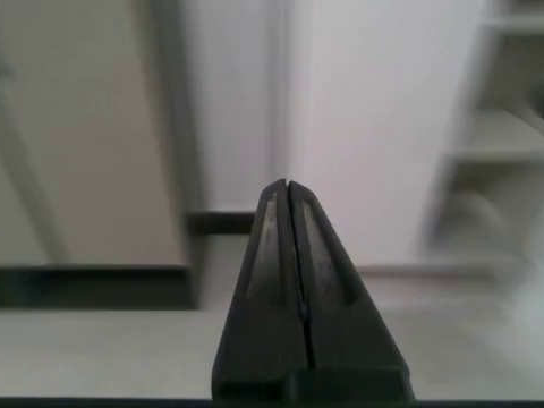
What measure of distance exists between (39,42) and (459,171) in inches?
29.22

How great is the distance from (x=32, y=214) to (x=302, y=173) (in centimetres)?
38.8

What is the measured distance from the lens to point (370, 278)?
68.3 centimetres

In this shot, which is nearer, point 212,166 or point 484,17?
point 484,17

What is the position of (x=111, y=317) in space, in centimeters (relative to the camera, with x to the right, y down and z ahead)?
(-28.5, 20.2, 64.0)

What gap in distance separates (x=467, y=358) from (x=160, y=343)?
50.5 cm

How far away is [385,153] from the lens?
48.4cm

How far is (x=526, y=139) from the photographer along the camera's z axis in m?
0.574

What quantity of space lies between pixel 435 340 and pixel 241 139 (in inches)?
19.53

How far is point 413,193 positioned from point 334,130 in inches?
6.12

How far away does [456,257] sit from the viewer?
2.018ft

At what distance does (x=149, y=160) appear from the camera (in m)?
0.470

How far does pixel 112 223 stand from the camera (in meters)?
0.528

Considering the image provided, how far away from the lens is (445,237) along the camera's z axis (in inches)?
25.58

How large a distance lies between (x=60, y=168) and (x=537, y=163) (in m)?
0.710

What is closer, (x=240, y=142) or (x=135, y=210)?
(x=135, y=210)

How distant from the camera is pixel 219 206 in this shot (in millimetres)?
803

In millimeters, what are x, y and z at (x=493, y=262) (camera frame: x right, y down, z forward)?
(360, 95, 611)

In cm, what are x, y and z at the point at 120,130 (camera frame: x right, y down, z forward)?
(-18.5, -8.9, 44.3)

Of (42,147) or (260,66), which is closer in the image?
(42,147)

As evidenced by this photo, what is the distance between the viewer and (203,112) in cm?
67.9
